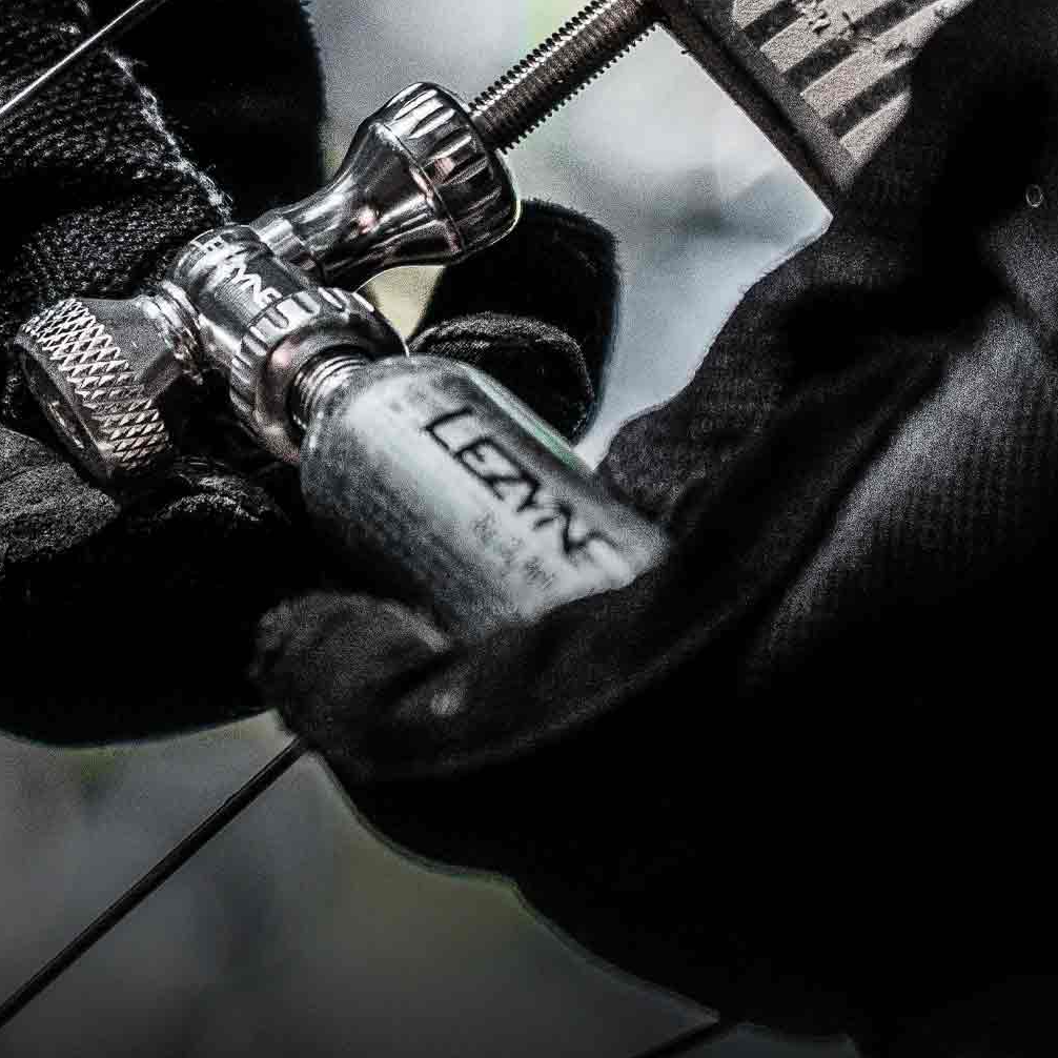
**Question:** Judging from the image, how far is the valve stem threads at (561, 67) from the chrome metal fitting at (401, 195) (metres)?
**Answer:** 0.034

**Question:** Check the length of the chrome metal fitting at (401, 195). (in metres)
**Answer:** 0.024

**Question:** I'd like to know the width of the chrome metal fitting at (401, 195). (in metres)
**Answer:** 0.016

